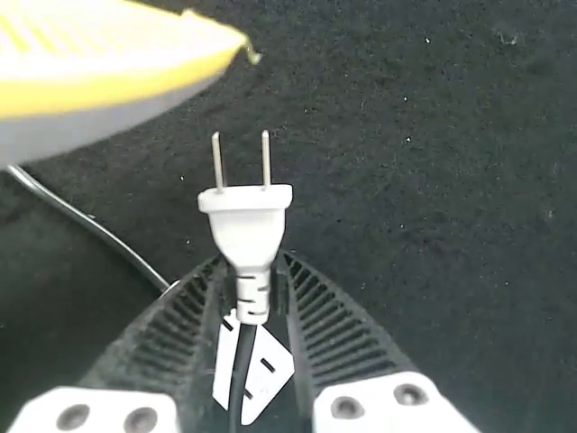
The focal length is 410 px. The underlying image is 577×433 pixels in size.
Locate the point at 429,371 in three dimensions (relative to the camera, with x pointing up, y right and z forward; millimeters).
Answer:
(-69, 63, 178)

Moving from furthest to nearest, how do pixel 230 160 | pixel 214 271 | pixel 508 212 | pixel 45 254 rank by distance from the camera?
pixel 508 212 > pixel 230 160 > pixel 45 254 > pixel 214 271

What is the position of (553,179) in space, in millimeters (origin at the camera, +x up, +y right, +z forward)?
(16, 141, 215)

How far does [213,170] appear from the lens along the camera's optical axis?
0.182m

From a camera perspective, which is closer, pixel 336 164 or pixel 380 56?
pixel 336 164

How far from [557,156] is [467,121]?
0.054 meters

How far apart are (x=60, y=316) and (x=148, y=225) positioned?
0.153ft

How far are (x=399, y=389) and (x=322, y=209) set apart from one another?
0.379ft

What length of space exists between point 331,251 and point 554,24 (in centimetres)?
20.1

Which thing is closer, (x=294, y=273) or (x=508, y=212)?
(x=294, y=273)

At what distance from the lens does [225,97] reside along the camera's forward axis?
191 mm

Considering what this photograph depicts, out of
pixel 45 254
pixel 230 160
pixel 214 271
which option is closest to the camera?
pixel 214 271

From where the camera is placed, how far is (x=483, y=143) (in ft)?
0.698

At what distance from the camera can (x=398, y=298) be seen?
183mm

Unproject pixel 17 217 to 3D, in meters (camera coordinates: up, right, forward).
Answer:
(-0.003, -0.105, 0.162)

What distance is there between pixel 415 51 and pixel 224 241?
163 millimetres

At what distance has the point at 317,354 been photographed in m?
0.088

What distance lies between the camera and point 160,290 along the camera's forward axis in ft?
0.544

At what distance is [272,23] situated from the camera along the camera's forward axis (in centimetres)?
20.7

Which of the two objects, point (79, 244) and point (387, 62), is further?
point (387, 62)

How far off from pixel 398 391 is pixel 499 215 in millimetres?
156

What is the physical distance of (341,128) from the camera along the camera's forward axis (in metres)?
0.199

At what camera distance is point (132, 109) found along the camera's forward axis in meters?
0.055
